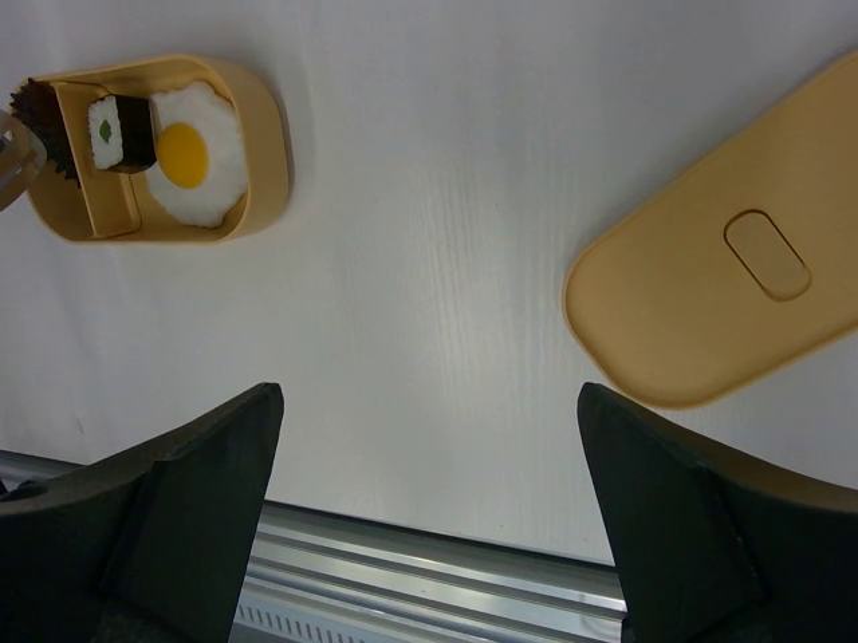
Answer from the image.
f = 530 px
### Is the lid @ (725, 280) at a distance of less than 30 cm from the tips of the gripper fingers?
yes

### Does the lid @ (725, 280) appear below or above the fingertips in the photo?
above

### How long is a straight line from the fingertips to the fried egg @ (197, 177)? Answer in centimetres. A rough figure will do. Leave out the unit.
26

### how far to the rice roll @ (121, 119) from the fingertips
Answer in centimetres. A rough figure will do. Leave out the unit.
29

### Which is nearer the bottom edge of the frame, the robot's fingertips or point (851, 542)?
point (851, 542)

